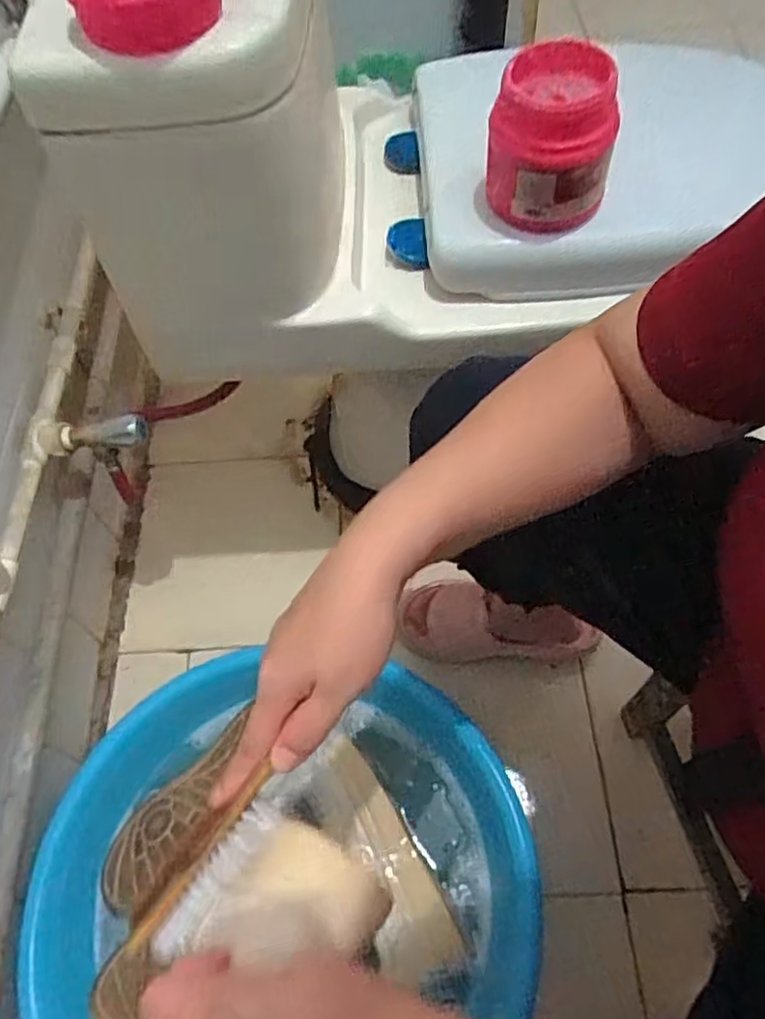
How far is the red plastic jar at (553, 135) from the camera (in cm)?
55.8
